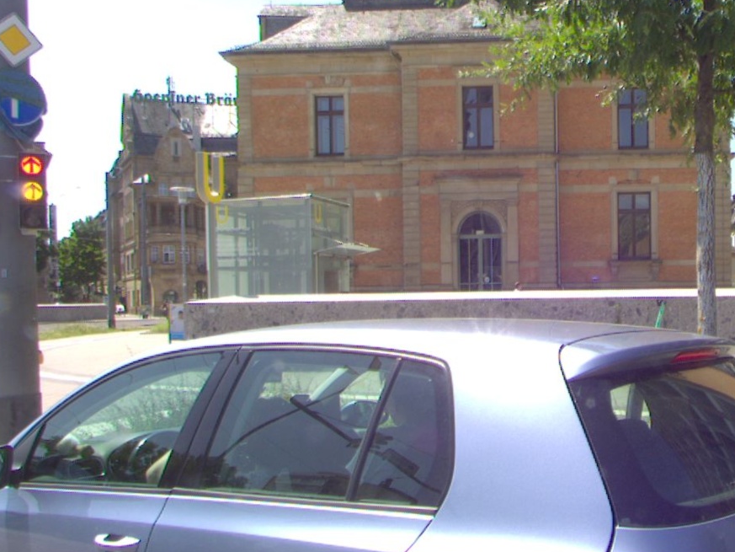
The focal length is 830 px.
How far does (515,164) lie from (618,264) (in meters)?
5.55

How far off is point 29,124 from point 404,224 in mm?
23801

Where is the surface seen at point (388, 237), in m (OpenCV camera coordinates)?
(0.96, -1.50, 34.23)

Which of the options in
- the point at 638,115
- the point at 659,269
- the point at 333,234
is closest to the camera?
the point at 638,115

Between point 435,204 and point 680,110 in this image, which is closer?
point 680,110

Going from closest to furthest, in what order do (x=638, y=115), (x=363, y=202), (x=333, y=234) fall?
(x=638, y=115), (x=333, y=234), (x=363, y=202)

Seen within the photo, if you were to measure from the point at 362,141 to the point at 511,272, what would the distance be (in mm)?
8071

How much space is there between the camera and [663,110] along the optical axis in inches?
215

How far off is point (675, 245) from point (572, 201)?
4467 mm

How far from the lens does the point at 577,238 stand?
3233 cm

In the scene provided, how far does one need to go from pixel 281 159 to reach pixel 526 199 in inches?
403

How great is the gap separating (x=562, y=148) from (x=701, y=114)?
95.1ft

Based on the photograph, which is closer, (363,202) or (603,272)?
(603,272)

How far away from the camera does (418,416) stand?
3385mm

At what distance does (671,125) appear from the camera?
5.06m

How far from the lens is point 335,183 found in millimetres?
34777

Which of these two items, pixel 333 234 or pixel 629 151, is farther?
pixel 629 151

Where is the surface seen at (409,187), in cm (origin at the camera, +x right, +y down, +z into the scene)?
(173, -337, 3324)

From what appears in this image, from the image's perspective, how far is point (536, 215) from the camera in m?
32.0

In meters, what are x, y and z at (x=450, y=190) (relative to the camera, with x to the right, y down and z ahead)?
(3.32, -3.23, 32.80)

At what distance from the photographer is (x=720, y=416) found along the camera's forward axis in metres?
2.59

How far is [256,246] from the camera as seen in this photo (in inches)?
1025

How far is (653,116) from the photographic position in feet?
15.0
